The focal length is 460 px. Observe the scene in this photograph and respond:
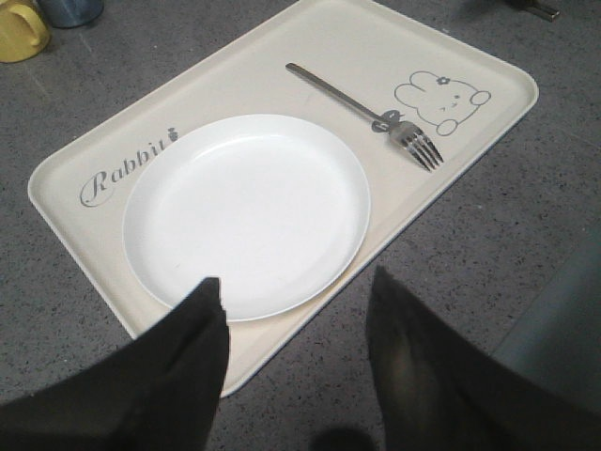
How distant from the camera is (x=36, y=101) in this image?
0.474 metres

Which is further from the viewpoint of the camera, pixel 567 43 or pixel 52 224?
pixel 567 43

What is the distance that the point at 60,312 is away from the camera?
1.084 feet

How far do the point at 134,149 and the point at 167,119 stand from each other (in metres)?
0.043

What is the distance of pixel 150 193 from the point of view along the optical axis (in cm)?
36.8

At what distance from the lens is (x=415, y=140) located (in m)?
0.369

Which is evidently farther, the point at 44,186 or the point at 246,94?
the point at 246,94

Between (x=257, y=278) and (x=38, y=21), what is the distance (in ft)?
1.240

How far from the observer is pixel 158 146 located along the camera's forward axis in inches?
16.29

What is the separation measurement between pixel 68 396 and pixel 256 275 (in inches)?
10.26

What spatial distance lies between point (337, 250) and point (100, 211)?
0.197 metres

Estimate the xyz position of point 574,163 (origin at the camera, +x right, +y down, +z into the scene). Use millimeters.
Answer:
(210, -32, 357)

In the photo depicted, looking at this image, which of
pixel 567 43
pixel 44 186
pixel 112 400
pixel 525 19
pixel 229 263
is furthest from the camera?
pixel 525 19

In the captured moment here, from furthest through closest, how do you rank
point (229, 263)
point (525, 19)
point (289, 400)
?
point (525, 19)
point (229, 263)
point (289, 400)

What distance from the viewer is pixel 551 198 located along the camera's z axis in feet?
1.121

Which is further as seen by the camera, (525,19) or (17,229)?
(525,19)

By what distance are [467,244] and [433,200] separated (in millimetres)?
43

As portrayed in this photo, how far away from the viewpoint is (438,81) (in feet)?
1.390

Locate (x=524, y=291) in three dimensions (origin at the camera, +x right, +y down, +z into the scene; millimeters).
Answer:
(147, 57, 305)

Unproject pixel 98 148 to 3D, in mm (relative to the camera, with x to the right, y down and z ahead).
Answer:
(-183, -50, 418)

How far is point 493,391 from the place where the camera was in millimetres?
71

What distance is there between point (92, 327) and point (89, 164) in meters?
0.154

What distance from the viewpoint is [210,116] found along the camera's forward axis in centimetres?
43.0
